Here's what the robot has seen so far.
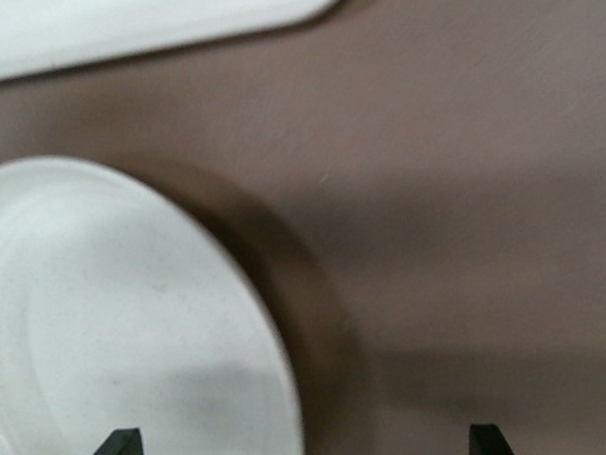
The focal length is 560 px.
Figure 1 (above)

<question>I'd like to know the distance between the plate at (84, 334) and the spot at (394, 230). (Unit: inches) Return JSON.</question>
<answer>{"answer_in": 6.0}</answer>
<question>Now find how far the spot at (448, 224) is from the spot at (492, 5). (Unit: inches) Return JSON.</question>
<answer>{"answer_in": 2.7}</answer>
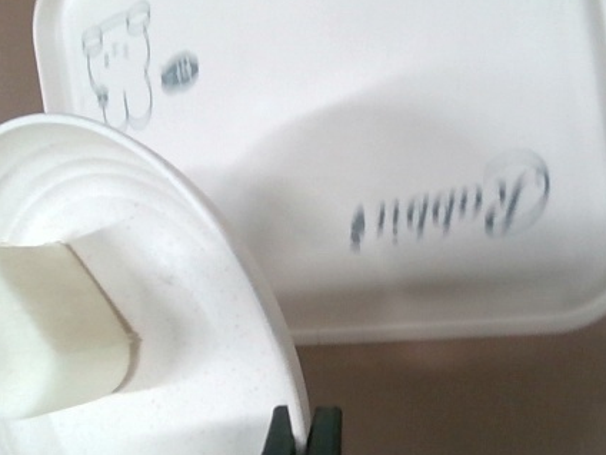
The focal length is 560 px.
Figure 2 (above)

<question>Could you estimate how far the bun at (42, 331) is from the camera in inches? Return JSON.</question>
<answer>{"answer_in": 6.8}</answer>
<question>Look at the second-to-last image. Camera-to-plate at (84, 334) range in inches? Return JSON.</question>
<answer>{"answer_in": 10.0}</answer>
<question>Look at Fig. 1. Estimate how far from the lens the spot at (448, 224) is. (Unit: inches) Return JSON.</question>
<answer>{"answer_in": 7.0}</answer>
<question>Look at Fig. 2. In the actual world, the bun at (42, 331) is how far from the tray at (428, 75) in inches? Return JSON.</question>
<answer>{"answer_in": 6.5}</answer>
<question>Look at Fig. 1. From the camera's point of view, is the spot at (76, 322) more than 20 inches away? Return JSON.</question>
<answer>{"answer": false}</answer>
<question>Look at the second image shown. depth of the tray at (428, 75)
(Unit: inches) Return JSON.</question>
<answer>{"answer_in": 8.5}</answer>
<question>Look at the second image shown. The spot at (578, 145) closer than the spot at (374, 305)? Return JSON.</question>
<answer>{"answer": true}</answer>
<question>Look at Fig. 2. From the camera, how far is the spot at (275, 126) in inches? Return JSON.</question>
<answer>{"answer_in": 10.2}</answer>
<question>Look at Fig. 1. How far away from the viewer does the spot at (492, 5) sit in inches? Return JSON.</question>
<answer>{"answer_in": 6.4}</answer>
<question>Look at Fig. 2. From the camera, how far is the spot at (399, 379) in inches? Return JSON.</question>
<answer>{"answer_in": 9.4}</answer>
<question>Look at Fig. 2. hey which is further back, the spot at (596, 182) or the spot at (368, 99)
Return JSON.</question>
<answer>{"answer": "spot at (368, 99)"}</answer>
